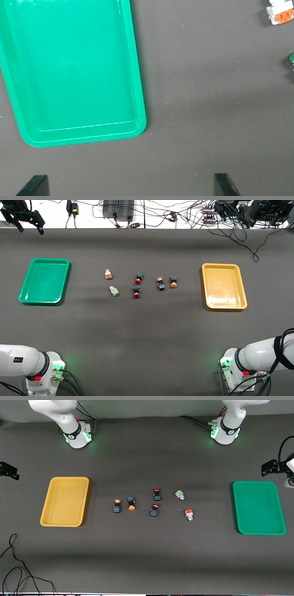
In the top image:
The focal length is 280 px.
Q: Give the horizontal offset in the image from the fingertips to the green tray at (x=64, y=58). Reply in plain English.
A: The horizontal offset in the image from the tool tip to the green tray at (x=64, y=58) is 6.3 inches to the left.
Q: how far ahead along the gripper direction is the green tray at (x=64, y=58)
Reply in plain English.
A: The remaining forward travel before the fingers are even with the green tray at (x=64, y=58) is 16.0 inches.
